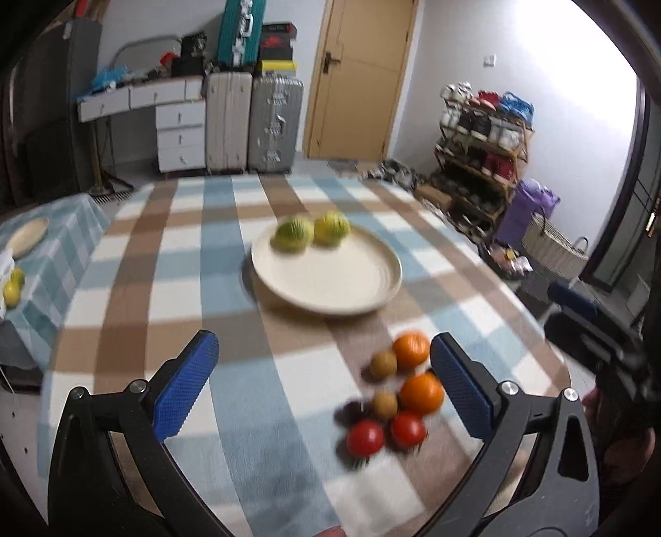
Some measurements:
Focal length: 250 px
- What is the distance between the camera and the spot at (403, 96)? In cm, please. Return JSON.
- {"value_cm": 219.9}
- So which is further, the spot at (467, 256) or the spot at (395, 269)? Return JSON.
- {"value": "spot at (467, 256)"}
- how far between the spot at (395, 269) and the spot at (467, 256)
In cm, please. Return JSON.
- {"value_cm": 22.7}
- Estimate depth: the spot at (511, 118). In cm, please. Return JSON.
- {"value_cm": 103.4}
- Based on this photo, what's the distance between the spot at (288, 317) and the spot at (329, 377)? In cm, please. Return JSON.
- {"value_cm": 8.5}
